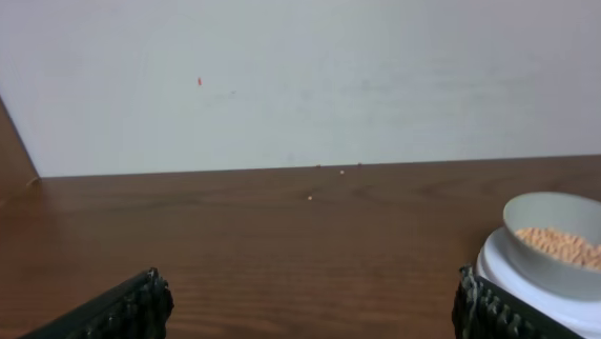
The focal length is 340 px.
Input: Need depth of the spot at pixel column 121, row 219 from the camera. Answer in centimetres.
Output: 51.8cm
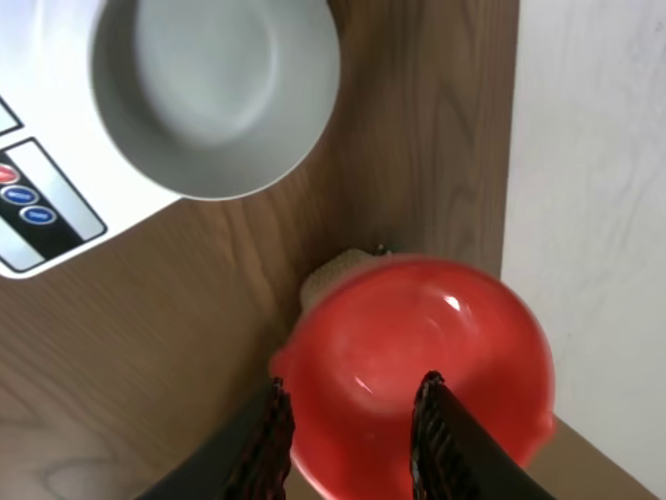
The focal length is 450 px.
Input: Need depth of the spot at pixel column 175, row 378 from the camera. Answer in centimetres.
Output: 40.8cm
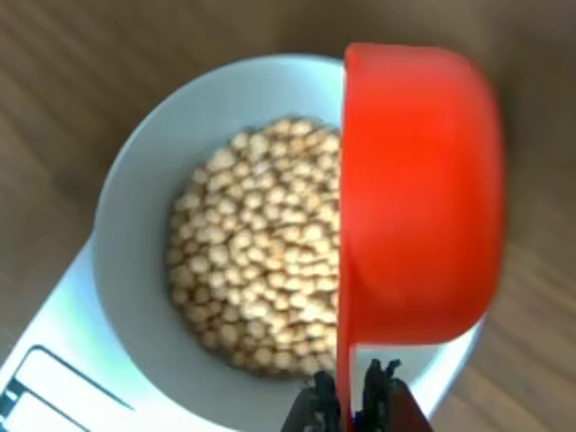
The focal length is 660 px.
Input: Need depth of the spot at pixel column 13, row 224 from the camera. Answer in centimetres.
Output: 29.9cm
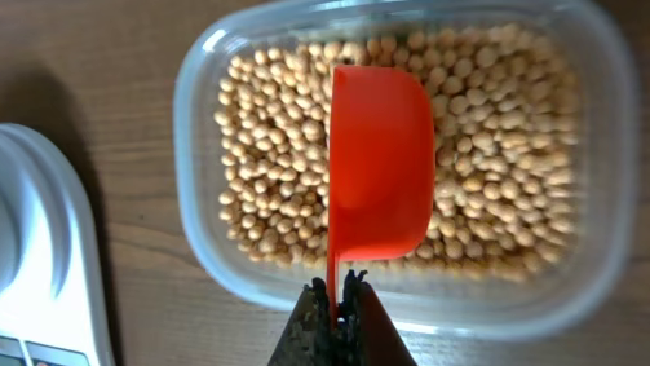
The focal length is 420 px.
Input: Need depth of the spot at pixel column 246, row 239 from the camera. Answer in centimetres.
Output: 18.1cm
